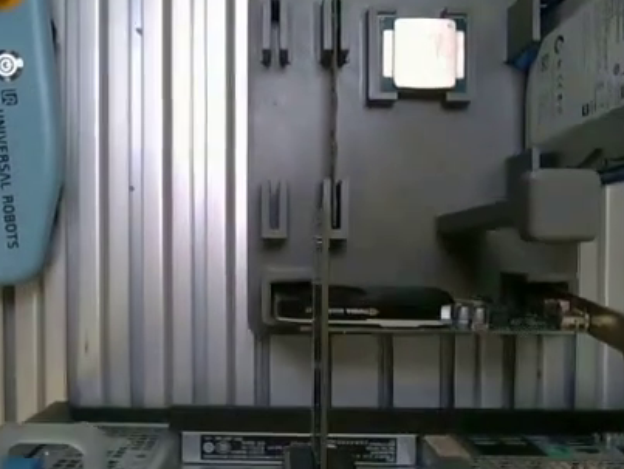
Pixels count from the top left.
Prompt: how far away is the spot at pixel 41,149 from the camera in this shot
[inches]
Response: 13.4in, roughly.

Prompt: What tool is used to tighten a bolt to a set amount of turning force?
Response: A torque wrench

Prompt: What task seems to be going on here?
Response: Handling computer parts with a robot

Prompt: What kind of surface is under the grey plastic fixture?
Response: It is a pale metal surface with long parallel grooves.

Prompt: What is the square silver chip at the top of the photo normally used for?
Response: It is a processor, which carries out a computer's instructions.

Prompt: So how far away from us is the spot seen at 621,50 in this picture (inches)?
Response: Close to 11.6in.

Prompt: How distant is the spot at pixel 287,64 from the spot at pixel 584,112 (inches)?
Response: 6.7in or so.

